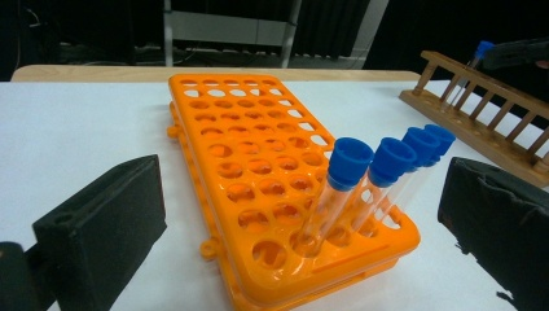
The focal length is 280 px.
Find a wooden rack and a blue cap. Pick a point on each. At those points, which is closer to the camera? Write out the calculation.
Wooden rack: at (517, 158), depth ≈ 37.3 cm
Blue cap: at (351, 157), depth ≈ 11.5 cm
Depths: 11.5 < 37.3
Closer to the camera: blue cap
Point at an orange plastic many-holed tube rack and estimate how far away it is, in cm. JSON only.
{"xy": [257, 143], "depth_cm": 22.5}
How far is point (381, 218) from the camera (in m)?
0.17
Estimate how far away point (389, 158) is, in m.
0.12
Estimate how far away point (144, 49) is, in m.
1.93
